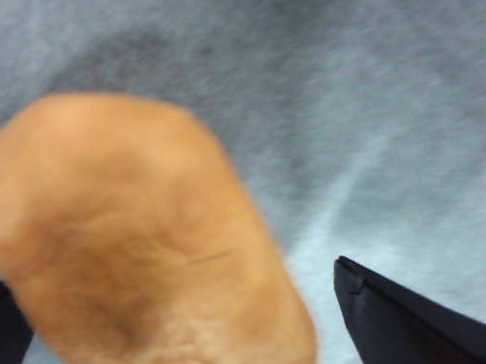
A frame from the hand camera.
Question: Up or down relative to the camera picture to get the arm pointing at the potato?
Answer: up

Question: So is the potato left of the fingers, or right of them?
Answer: left

